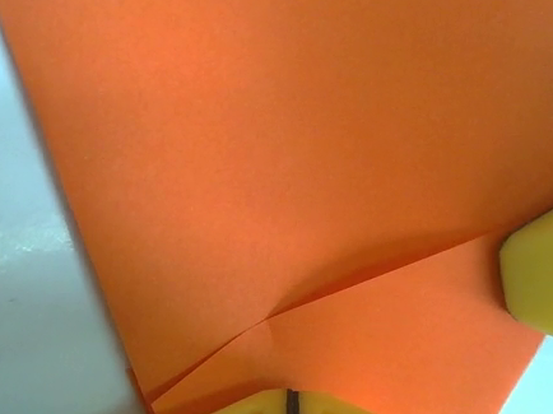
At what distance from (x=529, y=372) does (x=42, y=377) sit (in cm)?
16.4

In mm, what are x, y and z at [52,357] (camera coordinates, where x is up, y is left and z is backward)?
(-23, 35, -78)

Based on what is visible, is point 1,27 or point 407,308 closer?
point 1,27

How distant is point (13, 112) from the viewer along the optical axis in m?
0.077

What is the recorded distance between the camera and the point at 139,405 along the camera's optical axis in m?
0.086

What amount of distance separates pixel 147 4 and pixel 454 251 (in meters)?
0.071

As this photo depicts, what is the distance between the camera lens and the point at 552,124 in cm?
9.3

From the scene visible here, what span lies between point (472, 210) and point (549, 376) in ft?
0.420

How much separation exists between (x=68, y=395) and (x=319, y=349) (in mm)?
44

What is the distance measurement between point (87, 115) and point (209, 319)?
4.0cm

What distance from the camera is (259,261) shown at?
0.093 meters

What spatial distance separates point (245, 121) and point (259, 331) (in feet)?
0.126

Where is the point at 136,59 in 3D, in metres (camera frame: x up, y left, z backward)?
(0.024, 0.023, -0.085)

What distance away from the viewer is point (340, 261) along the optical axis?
0.097 m

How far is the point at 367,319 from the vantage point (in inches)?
3.80

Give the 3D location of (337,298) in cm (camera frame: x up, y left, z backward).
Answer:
(-1.8, -1.2, -9.5)

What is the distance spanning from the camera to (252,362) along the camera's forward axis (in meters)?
0.092

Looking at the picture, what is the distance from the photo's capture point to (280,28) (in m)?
0.093

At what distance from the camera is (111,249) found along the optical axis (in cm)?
8.4
